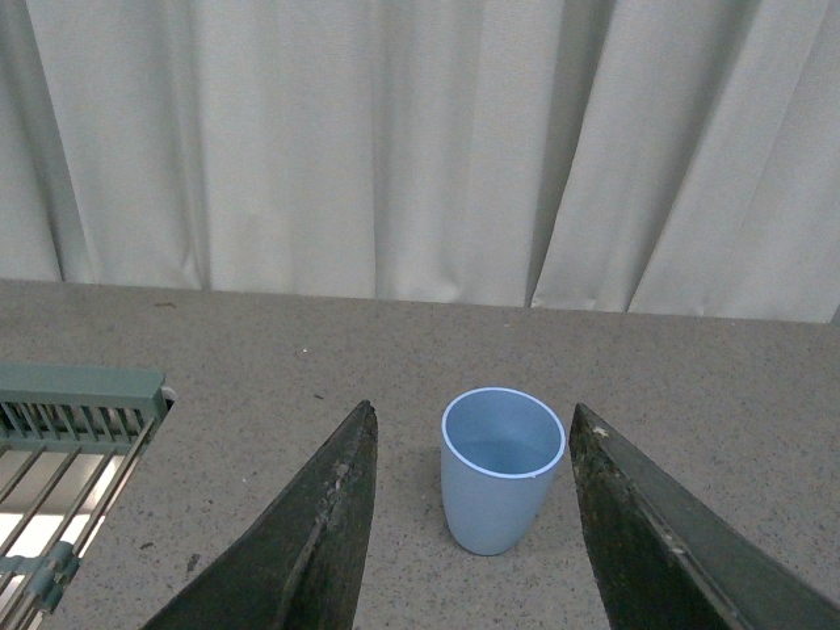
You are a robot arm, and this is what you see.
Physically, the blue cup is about 11.5 cm in length.
